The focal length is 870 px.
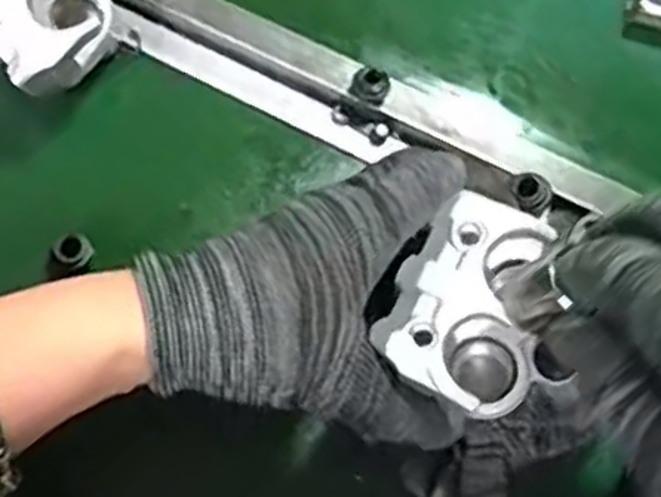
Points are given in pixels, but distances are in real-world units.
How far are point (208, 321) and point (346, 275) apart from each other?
50mm

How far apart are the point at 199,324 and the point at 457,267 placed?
93 millimetres

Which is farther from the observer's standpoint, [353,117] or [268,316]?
[353,117]

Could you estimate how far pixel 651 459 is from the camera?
25.0 centimetres

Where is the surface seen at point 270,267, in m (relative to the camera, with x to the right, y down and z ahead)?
(-0.021, 0.007, 0.297)

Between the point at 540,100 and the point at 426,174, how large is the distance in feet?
0.494

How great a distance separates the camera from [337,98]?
0.427 metres

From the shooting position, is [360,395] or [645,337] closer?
[645,337]

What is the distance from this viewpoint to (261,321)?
29.4 centimetres

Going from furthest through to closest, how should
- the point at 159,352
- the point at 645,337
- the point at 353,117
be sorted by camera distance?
the point at 353,117 > the point at 159,352 > the point at 645,337

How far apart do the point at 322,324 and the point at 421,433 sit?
56mm

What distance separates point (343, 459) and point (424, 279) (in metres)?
0.107

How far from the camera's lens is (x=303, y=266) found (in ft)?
0.976

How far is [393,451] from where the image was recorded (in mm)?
378

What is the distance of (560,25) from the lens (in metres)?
0.457

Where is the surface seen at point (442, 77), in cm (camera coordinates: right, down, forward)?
(5.7, -8.6, 43.8)

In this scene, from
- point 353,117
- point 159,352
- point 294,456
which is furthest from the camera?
point 353,117

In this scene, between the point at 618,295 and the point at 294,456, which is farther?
the point at 294,456

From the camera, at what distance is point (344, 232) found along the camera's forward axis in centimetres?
30.3

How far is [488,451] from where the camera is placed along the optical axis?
1.179 feet

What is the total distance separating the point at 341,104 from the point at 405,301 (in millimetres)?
149

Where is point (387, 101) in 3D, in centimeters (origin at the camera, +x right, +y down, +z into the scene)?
(2.8, -7.3, 43.0)

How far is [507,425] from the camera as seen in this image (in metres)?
0.359
